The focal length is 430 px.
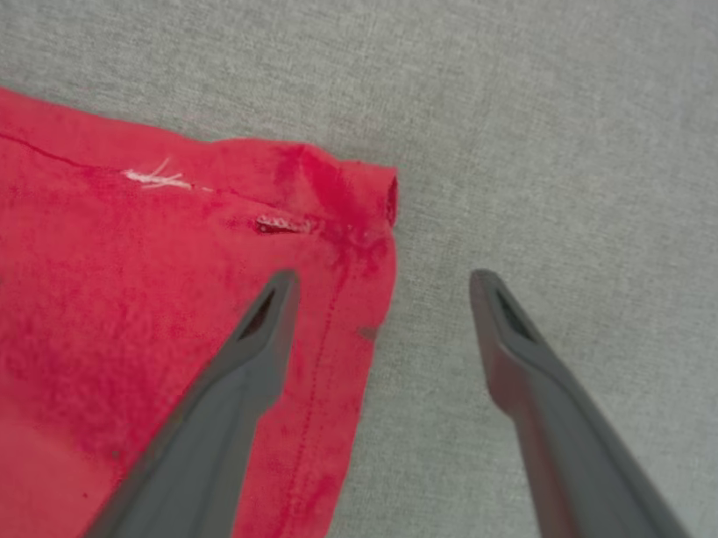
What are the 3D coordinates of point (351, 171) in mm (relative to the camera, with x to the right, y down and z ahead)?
(-3, -32, 140)

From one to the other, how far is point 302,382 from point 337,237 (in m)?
0.052

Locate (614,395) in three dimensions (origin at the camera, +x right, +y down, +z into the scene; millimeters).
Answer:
(107, 53, 176)

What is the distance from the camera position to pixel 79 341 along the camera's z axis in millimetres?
136

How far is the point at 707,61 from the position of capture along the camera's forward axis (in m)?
0.175

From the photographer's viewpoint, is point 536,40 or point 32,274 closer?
point 32,274

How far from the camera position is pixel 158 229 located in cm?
13.6

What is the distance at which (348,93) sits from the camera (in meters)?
0.148

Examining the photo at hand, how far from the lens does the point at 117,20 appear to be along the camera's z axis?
0.135 metres

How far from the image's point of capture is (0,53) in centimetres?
13.0

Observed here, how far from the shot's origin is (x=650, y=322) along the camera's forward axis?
0.578ft

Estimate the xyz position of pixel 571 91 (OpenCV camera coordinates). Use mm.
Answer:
(83, -70, 163)

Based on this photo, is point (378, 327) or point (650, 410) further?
point (650, 410)

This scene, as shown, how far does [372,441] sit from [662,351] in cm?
13.1

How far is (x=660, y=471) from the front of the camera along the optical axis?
0.610 feet

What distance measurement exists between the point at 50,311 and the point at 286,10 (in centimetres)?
12.3

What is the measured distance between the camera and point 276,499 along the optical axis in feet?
0.497

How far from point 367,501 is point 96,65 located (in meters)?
0.176

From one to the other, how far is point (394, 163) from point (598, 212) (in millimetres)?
86

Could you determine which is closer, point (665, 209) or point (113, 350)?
point (113, 350)

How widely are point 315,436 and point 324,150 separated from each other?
100 millimetres
